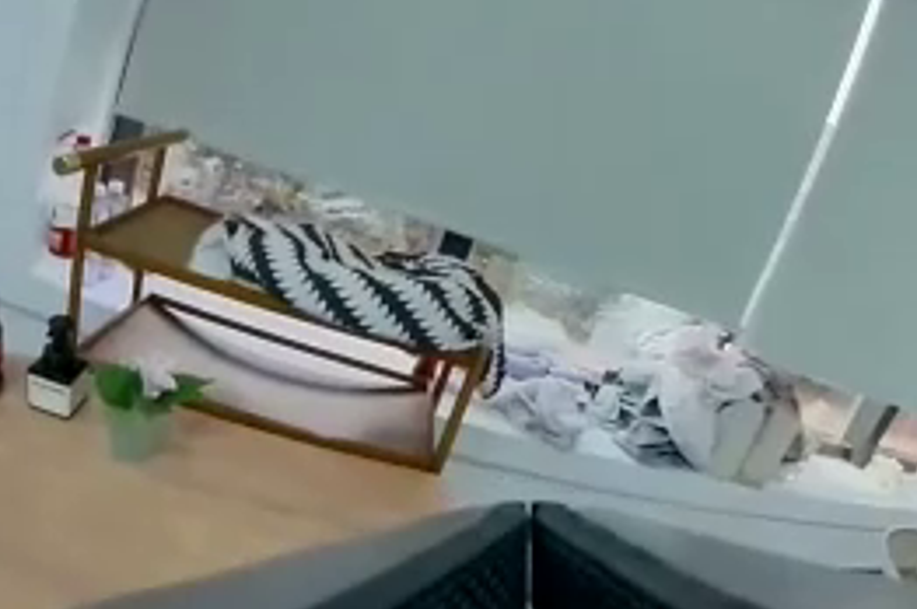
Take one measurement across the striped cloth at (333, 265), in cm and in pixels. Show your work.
True size ≈ 48.2 cm
Edges: (231, 221), (501, 338)
Apparent size = sqrt((501 - 231)^2 + (338 - 221)^2) = 294 px
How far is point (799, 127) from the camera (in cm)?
131.2
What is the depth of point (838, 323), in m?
1.483
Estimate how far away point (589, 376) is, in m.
1.462
